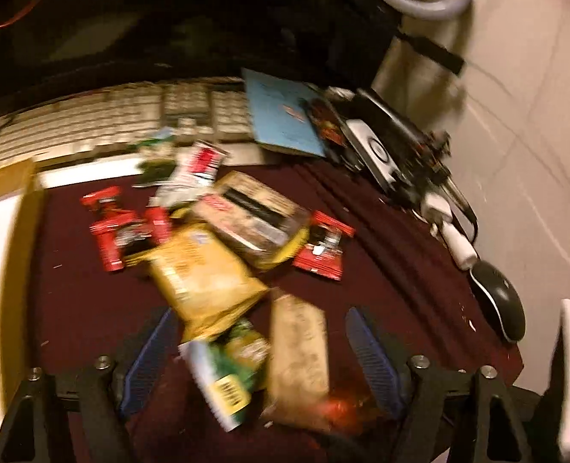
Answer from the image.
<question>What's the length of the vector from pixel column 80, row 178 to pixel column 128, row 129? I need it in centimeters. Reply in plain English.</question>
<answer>distance from pixel column 80, row 178 to pixel column 128, row 129 is roughly 7.8 cm</answer>
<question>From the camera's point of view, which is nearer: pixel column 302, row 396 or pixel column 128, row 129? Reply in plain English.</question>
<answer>Of pixel column 302, row 396 and pixel column 128, row 129, the camera is closer to pixel column 302, row 396.</answer>
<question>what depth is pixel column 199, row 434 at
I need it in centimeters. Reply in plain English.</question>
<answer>Pixel column 199, row 434 lies at roughly 11.5 cm from the camera.</answer>
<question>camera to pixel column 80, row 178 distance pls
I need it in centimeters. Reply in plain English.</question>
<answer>From the look of it, pixel column 80, row 178 is 21.7 cm from the camera.</answer>
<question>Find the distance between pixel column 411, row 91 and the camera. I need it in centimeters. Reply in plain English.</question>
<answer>Along the camera's viewing axis, pixel column 411, row 91 is 34.8 cm out.</answer>
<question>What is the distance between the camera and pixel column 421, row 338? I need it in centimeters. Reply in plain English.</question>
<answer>The camera is separated from pixel column 421, row 338 by 18.9 cm.</answer>
